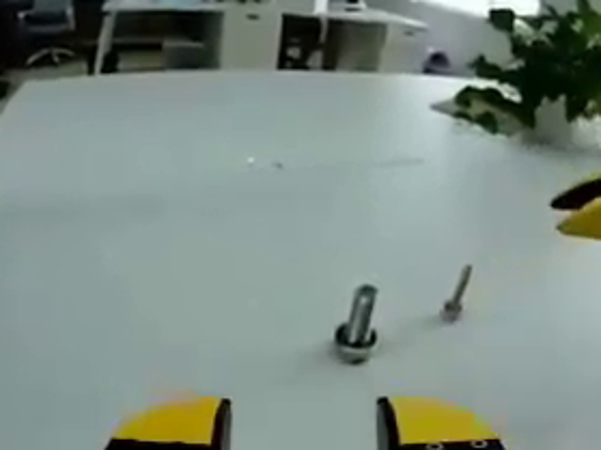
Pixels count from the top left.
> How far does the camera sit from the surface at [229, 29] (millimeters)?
2875
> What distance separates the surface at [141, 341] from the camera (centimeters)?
35.8
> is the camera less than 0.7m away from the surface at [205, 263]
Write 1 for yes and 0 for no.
1
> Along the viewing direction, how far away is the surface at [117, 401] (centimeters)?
30.3
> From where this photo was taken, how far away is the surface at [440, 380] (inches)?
14.1
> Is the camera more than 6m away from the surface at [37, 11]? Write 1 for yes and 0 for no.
0
